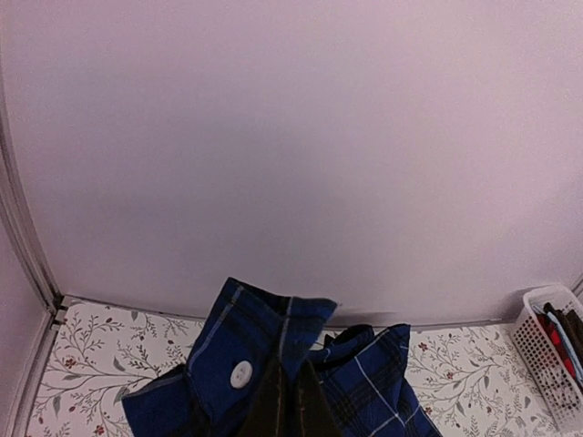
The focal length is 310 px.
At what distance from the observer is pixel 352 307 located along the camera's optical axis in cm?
47.8

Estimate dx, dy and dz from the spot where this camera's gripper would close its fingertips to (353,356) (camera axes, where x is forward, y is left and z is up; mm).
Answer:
(295, -89, -143)

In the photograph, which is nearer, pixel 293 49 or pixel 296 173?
pixel 293 49

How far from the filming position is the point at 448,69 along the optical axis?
0.26m

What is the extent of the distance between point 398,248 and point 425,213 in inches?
2.54

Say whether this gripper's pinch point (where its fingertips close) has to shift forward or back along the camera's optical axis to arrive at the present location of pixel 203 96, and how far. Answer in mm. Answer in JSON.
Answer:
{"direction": "forward", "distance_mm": 171}

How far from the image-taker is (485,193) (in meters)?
0.36

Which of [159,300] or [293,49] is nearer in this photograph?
[293,49]

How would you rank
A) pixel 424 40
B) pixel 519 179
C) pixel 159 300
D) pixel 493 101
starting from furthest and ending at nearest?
pixel 159 300
pixel 519 179
pixel 493 101
pixel 424 40

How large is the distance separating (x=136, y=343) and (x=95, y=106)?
0.32 metres

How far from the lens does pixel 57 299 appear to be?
0.41 meters

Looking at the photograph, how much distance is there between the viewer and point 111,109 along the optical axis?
259mm

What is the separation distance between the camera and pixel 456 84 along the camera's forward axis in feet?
0.88

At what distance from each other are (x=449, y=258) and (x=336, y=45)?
350mm

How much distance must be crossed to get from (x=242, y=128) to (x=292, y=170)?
0.07 metres

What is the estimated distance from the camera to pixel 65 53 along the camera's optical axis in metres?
0.21

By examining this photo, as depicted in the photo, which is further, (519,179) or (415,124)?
(519,179)

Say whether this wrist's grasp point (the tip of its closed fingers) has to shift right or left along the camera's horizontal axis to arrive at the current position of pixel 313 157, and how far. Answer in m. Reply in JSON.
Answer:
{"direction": "right", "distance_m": 0.025}

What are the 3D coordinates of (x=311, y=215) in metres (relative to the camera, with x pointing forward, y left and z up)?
(0.358, -0.027, -0.001)

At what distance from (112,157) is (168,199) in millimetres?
79

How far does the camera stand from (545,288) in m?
0.54

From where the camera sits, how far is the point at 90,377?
32.2cm

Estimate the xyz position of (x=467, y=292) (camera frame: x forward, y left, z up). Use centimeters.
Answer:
(49.9, -33.3, -14.6)

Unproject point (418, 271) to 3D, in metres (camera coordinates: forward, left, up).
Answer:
(0.440, -0.198, -0.088)

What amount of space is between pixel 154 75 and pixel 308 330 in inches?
10.17

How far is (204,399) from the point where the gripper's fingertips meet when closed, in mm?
36

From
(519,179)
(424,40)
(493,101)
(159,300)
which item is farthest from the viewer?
(159,300)
